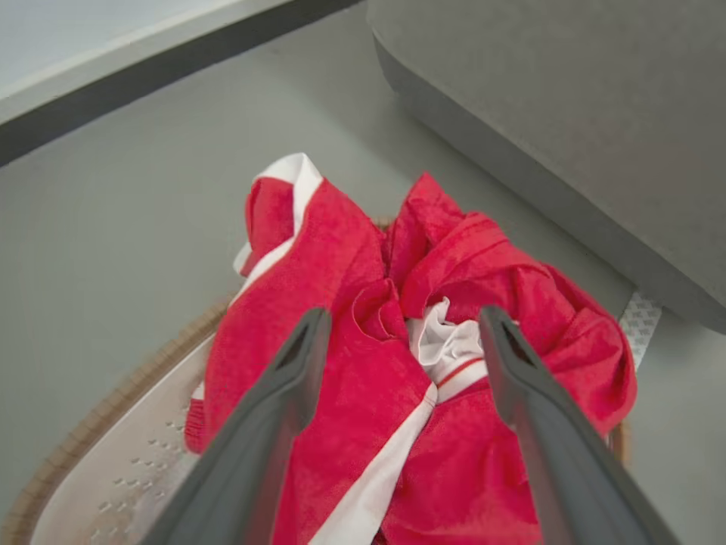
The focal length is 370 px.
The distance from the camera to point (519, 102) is 33.5 cm.
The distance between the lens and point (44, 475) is 17.0 cm.
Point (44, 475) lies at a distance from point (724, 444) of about 57.1 cm.
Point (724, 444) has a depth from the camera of 34.3 cm.
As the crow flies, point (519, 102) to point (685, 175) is 15.2 cm.
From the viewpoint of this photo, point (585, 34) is 26.3 cm away.
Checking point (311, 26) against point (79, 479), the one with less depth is point (79, 479).
